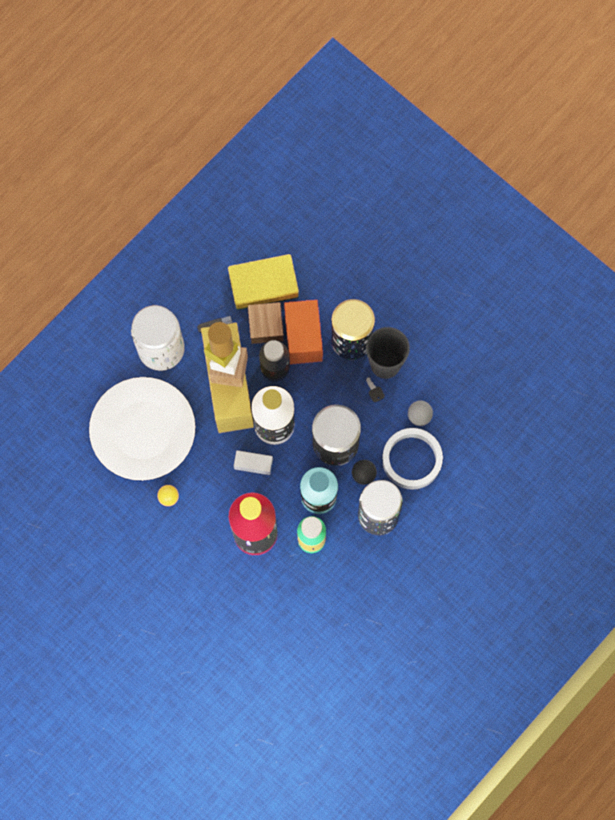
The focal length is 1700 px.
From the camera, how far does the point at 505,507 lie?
2.697 m

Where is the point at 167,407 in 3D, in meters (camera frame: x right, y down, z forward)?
(-0.224, -0.004, 2.732)

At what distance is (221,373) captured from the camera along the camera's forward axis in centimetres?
260.8

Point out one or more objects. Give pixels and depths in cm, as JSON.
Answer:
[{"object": "can", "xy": [335, 435], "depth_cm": 261.3}, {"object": "bottle", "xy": [319, 490], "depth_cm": 258.4}]

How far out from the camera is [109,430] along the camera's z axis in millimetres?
2723

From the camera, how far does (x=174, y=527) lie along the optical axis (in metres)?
2.691

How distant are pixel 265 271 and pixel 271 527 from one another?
46.1cm

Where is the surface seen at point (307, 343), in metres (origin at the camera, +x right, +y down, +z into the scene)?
(-0.001, -0.106, 2.696)

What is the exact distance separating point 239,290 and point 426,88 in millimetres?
1034

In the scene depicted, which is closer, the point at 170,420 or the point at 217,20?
the point at 170,420

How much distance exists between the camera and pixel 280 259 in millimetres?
2768

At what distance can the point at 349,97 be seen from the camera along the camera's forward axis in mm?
2868

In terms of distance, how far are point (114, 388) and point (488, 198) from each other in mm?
695

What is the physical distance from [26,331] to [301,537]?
109.3cm

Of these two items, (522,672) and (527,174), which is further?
(527,174)

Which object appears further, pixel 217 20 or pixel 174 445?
pixel 217 20

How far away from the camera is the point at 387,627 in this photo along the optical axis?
2651 mm

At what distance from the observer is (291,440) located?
2725 millimetres
